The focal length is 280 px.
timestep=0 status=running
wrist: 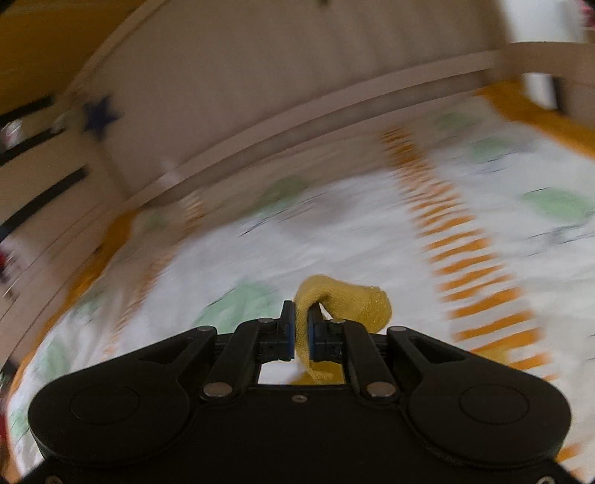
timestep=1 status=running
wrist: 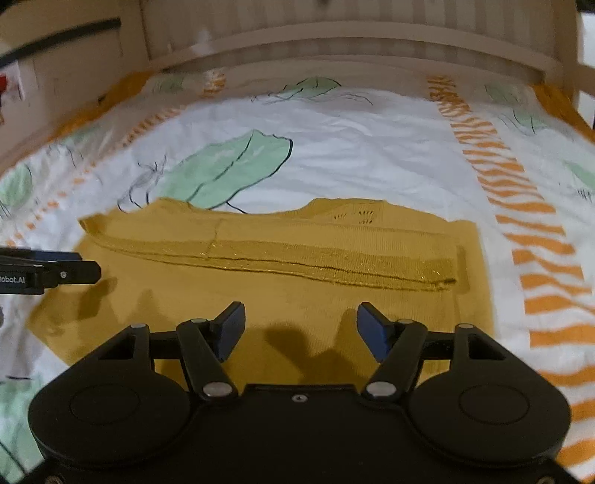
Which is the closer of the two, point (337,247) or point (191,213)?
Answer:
Point (337,247).
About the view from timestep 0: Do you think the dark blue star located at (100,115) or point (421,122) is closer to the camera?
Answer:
Point (421,122).
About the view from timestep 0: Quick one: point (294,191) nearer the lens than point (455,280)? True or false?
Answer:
False.
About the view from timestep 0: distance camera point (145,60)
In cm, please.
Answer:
86.4 cm.
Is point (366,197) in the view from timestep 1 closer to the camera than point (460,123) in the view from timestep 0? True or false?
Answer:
True.
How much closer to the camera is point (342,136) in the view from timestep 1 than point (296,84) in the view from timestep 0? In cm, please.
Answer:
49.0 cm.
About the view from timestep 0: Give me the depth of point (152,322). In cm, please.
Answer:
59.7 cm.
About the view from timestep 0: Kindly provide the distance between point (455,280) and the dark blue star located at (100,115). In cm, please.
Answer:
150.7 cm.
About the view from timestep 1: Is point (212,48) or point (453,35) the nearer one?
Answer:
Point (453,35).
